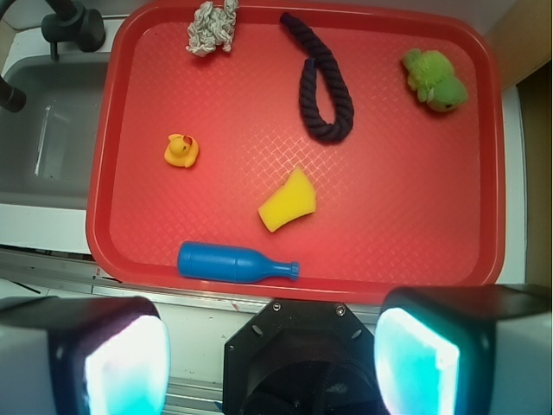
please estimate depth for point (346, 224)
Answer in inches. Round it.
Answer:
The depth is 11 in.
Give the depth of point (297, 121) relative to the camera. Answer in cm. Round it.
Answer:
Roughly 29 cm.
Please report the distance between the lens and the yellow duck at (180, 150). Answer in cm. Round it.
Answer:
Somewhere near 28 cm.
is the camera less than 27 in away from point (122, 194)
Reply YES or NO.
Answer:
YES
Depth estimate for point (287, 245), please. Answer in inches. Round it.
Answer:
11 in from the camera.
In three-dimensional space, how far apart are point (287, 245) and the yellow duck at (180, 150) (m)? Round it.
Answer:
I get 0.14 m.
